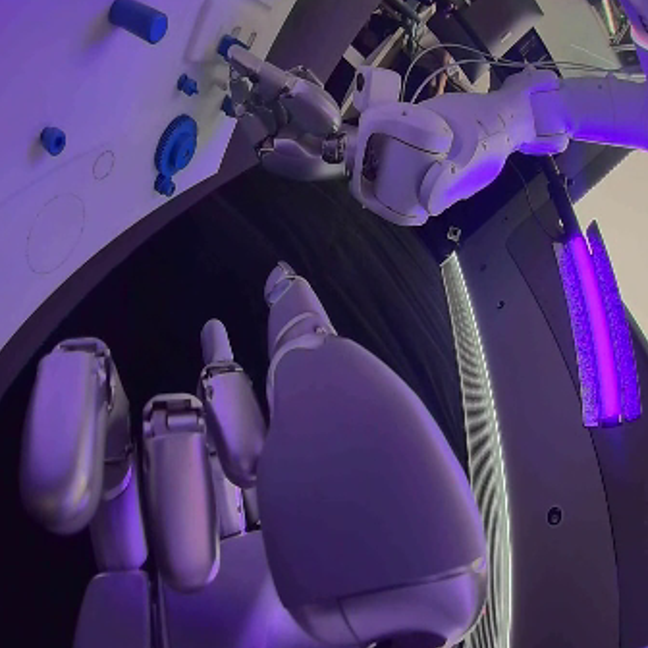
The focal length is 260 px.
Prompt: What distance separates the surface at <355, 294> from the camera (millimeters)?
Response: Looks like 1221 mm.

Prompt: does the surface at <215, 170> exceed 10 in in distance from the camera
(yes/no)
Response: Yes

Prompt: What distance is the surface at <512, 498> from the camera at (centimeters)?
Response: Maybe 101.2 cm.

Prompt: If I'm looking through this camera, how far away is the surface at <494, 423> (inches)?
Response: 52.9 in, roughly.

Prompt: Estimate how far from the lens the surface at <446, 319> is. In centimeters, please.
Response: Looks like 216.5 cm.

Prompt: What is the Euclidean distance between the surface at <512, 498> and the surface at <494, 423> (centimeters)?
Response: It's about 40.2 cm.

